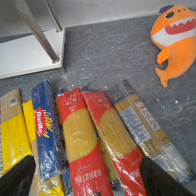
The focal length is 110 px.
my fingertips and the dark-blue Barilla pack at (44, 122), less than 32 centimeters apart?
Answer:
yep
